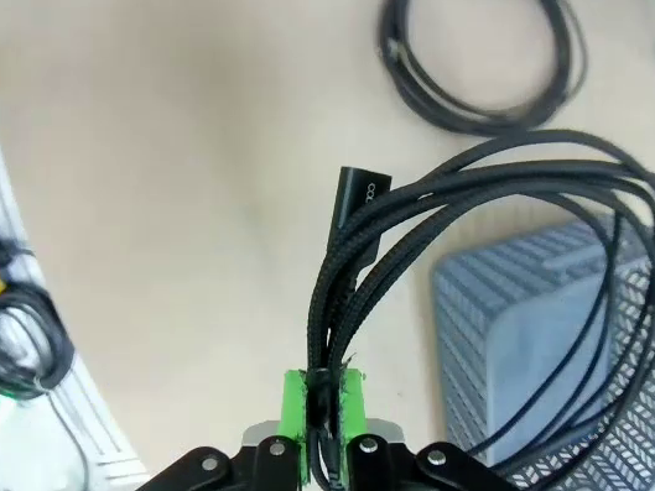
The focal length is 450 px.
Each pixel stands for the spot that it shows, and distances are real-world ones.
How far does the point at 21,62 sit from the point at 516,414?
0.55 meters

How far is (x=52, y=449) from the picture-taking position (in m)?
0.48

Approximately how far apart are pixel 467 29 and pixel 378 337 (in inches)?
10.28

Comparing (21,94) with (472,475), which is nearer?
(472,475)

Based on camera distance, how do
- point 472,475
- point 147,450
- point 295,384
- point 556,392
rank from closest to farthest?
point 472,475 → point 295,384 → point 147,450 → point 556,392

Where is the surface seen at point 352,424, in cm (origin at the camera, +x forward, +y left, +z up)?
(11.1, -0.7, -4.7)

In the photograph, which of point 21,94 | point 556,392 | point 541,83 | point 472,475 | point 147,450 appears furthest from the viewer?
point 556,392

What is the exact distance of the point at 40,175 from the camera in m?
0.29

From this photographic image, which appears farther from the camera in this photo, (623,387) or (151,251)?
(623,387)

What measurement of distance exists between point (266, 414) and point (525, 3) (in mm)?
419

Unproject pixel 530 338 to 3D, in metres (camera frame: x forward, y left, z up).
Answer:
(0.392, -0.194, -0.087)

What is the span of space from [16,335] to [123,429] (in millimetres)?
228

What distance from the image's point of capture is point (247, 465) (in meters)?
0.10

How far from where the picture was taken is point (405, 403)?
0.39 meters

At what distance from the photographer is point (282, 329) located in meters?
0.36

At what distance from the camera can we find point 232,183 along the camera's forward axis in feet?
1.04

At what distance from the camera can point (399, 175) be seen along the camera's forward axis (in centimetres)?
33.4

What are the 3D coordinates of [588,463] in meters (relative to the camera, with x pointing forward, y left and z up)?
(0.406, -0.299, -0.243)

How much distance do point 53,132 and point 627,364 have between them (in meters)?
0.57

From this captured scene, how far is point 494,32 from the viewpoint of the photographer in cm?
31.1

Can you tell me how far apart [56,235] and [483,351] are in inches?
12.53

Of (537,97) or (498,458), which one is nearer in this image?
(537,97)

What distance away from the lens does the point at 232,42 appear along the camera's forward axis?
0.949 ft
